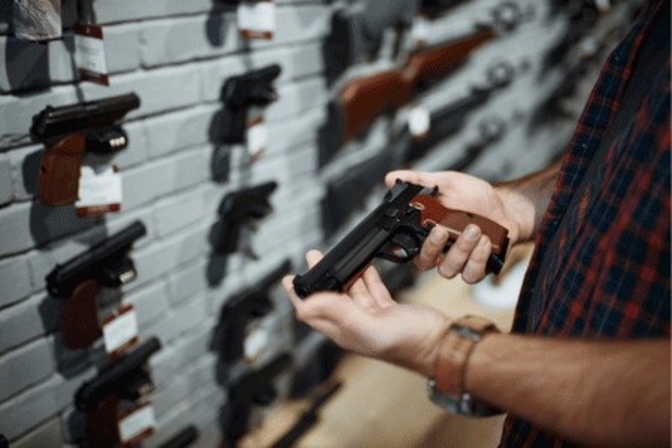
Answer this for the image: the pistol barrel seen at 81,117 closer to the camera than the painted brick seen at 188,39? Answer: Yes
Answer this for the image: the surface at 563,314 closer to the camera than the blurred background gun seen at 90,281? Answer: Yes
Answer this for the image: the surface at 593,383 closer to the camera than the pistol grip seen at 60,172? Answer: Yes
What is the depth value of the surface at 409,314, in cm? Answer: 74 cm
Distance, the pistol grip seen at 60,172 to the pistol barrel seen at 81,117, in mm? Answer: 77 mm
